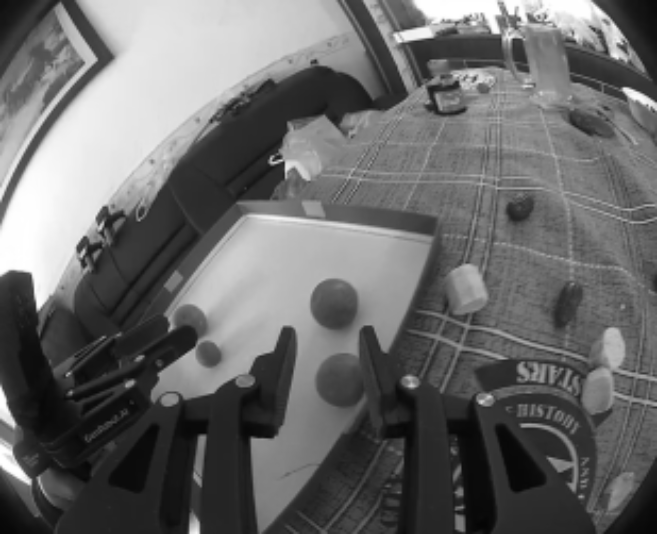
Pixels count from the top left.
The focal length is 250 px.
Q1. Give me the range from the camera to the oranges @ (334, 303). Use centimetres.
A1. 15.5

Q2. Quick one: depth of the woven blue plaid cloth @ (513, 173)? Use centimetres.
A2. 18.4

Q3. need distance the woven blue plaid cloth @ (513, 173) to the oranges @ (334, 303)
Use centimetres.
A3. 21.7

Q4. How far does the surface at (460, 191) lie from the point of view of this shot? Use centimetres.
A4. 20.3

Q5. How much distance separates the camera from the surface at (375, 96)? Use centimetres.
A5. 128.0

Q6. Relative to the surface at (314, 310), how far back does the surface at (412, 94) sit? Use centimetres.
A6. 23.8

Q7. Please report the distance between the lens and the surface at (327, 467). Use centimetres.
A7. 10.4

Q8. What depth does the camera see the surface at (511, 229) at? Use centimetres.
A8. 15.7

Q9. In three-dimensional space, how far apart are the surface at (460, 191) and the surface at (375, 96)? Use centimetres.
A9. 149.3

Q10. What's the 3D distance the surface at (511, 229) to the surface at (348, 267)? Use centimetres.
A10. 13.9

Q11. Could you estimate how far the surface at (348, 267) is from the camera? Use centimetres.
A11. 20.4

